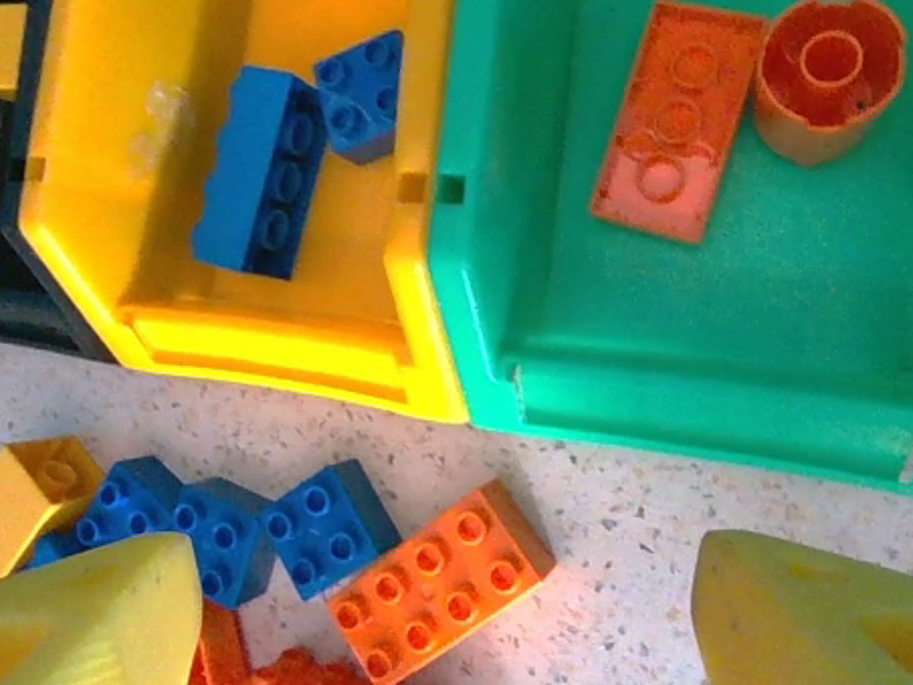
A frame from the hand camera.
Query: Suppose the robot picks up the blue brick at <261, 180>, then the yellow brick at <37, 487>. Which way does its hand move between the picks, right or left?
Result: Left.
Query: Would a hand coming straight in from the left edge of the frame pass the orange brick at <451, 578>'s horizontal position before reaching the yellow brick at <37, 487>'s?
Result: No.
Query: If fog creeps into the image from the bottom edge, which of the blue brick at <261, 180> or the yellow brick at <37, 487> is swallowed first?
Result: The yellow brick.
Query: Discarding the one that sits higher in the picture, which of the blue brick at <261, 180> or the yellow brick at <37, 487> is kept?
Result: The yellow brick.
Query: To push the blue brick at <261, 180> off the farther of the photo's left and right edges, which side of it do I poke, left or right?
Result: Left.
